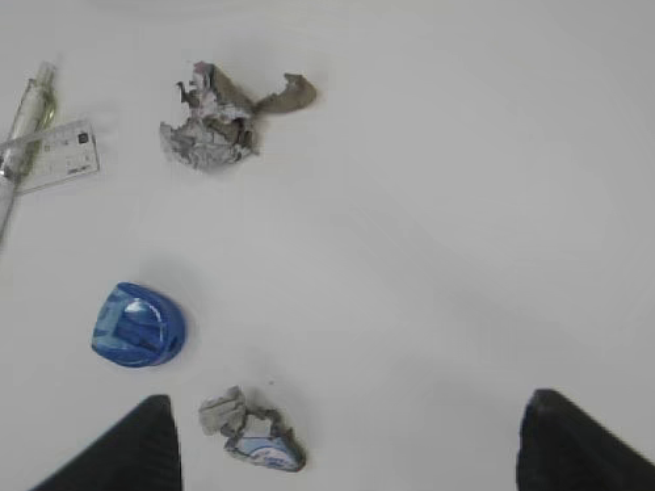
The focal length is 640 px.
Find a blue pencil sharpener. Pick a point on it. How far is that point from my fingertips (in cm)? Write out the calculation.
Where the fingertips would meet: at (345, 410), depth ≈ 12.1 cm
Blue pencil sharpener: at (141, 327), depth ≈ 30.4 cm
Ahead = object depth − fingertip depth = 30.4 − 12.1 = 18.3 cm
Right of the fingertips ≈ -9.8 cm
Down from the fingertips ≈ -0.1 cm
Total distance = √(ahead² + right² + down²) = √(18.3² + (-9.8)² + (-0.1)²) = 20.8 cm
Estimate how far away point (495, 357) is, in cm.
28.7
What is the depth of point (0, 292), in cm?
33.6
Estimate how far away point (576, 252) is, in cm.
28.5
